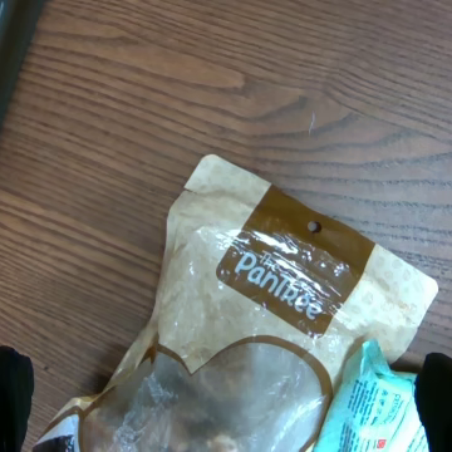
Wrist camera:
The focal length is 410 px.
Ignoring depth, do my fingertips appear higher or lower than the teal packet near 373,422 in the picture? higher
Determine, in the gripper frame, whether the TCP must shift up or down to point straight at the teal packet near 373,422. down
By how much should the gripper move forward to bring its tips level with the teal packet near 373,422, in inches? approx. 2.7in
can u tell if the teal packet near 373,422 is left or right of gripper right
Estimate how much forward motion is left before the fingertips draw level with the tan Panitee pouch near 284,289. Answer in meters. approx. 0.114m
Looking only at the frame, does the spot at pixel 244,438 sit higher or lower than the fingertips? lower
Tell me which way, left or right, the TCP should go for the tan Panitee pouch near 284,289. right
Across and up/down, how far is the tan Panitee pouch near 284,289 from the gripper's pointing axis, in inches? 1.4in to the right and 2.2in down
